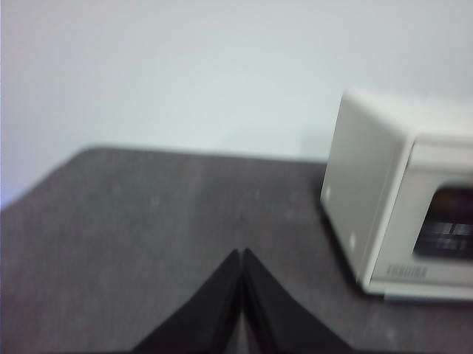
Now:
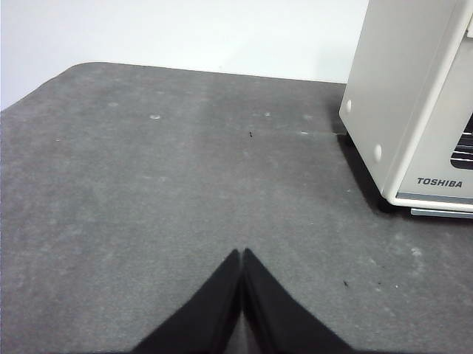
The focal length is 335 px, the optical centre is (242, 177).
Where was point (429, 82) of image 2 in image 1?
[385, 192]
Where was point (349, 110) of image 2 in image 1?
[328, 197]
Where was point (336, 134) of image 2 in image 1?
[319, 213]
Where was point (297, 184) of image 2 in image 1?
[284, 267]
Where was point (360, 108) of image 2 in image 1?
[336, 197]
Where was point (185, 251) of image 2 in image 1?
hidden
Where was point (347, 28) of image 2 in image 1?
[325, 114]
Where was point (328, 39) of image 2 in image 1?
[309, 124]
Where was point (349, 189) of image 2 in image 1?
[331, 272]
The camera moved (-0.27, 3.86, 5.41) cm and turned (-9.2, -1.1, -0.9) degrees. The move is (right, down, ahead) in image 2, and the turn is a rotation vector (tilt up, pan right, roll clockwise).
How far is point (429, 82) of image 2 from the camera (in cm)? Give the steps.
In image 1: (385, 192)
Lens distortion: small
Without the rotation = (385, 192) rotated by (9.2, 1.1, 0.9) degrees = (394, 140)
Disparity in y = 140 - 82 = 58 px
Pixels from centre = 140 - 177 = -37 px
Depth = (focal length * move down - pixels from centre * move ahead) / disparity = (335 * 3.86 - (-37) * 5.41) / 58 = (1293.1 - (-200.17)) / 58 = 1493.27 / 58 = 25.7 cm
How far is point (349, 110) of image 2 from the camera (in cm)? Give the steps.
In image 1: (328, 197)
Lens distortion: small
Without the rotation = (328, 197) rotated by (9.2, 1.1, 0.9) degrees = (335, 144)
Disparity in y = 144 - 110 = 34 px
Pixels from centre = 144 - 177 = -33 px
Depth = (focal length * move down - pixels from centre * move ahead) / disparity = (335 * 3.86 - (-33) * 5.41) / 34 = (1293.1 - (-178.53)) / 34 = 1471.63 / 34 = 43.3 cm
